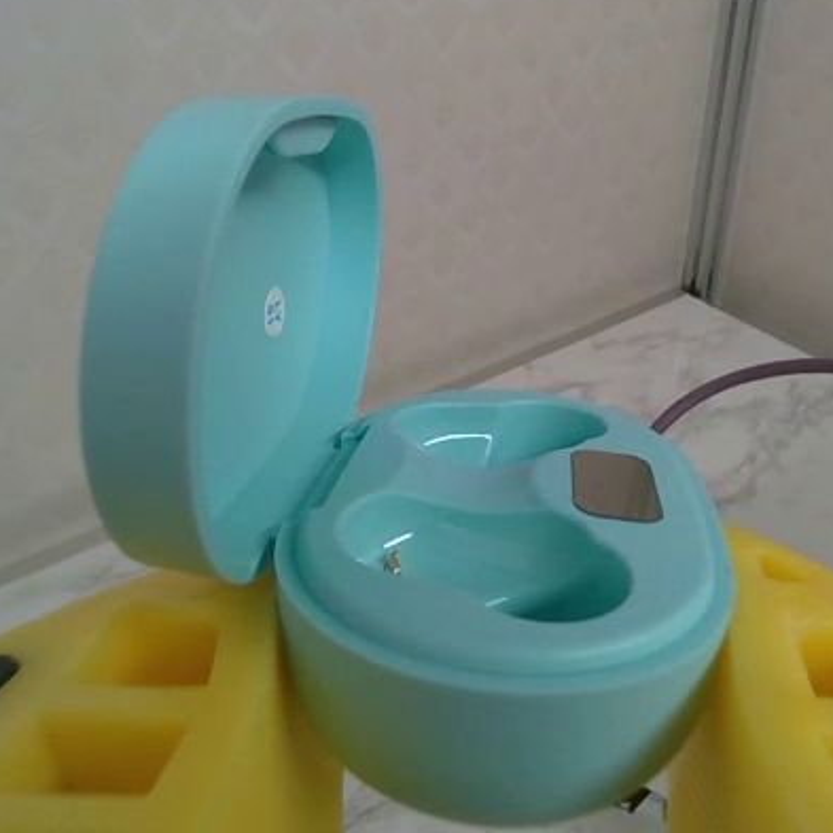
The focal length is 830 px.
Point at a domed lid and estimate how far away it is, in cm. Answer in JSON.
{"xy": [227, 325], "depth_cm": 7.9}
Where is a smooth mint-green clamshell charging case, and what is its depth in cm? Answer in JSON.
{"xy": [503, 641], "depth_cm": 5.6}
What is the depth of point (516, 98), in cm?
74.1
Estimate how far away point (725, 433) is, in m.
0.755
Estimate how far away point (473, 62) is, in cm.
69.3
